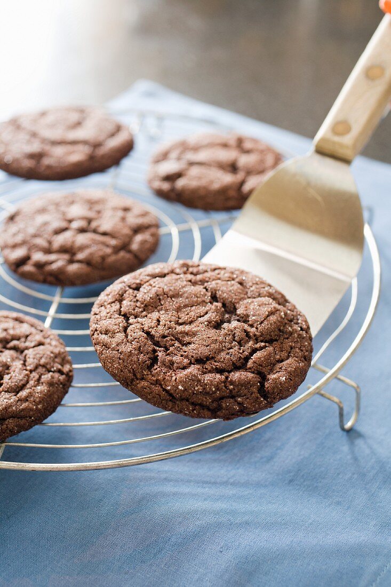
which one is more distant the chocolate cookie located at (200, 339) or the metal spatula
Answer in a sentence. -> The metal spatula is the farther one.
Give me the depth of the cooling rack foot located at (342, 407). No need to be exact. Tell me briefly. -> 340mm, roughly.
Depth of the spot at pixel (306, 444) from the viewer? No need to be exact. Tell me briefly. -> Maybe 342mm.
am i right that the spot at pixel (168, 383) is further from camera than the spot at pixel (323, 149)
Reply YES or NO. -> NO
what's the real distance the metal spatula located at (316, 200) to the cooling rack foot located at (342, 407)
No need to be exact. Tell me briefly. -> Looks like 94mm.
